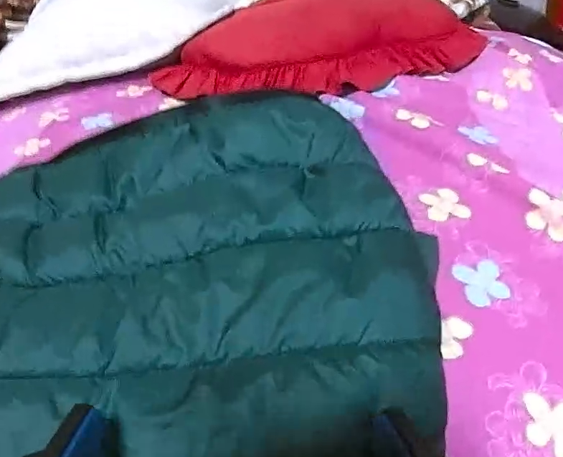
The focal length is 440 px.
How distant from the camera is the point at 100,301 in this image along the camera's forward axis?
0.471 ft

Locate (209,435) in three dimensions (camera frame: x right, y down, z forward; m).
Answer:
(-0.019, 0.057, 0.109)

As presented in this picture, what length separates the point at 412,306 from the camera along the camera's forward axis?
14.4 cm

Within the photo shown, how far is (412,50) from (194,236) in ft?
1.449

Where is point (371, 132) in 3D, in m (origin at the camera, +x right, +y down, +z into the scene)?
(0.079, -0.086, 0.377)

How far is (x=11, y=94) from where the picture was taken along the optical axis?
50.8 centimetres

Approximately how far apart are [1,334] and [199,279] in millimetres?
75

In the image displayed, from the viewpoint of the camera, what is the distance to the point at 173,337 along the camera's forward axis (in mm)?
133

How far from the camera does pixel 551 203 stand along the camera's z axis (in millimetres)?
279

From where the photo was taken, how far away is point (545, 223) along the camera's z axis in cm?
27.9

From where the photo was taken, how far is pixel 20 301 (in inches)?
5.57

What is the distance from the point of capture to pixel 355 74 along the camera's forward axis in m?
0.439

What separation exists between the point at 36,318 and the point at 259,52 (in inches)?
14.71

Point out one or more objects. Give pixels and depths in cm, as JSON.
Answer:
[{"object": "jacket", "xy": [110, 302], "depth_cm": 14.3}]

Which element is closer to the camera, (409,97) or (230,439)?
(230,439)

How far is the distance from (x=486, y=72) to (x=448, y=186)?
0.809 feet

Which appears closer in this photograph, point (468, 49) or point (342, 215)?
point (342, 215)

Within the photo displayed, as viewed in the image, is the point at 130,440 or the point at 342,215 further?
the point at 342,215
